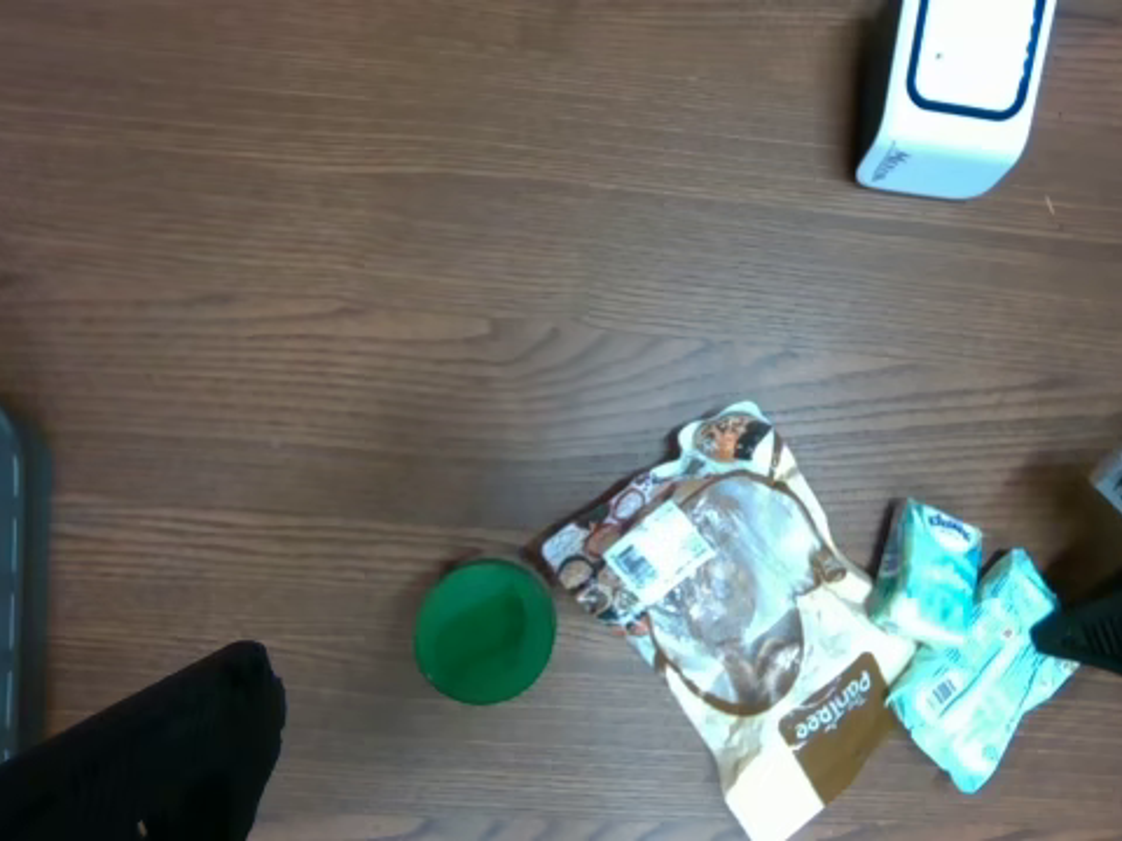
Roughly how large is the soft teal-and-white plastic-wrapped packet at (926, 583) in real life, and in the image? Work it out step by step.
Physical size ≈ 7.4 cm
Opposite edges: (911, 639), (945, 515)
Apparent size = sqrt((945 - 911)^2 + (639 - 515)^2) = 129 px
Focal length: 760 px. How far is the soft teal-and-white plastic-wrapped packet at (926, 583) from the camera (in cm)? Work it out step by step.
Depth = focal length * physical size / apparent size = 760 * 7.4 / 129 = 43.6 cm
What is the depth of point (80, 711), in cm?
40.5
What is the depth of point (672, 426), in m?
0.460
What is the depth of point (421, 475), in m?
0.438
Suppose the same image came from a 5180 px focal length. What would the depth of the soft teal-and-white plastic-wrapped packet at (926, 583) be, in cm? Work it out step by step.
Depth = focal length * physical size / apparent size = 5180 * 7.4 / 129 = 297.1 cm
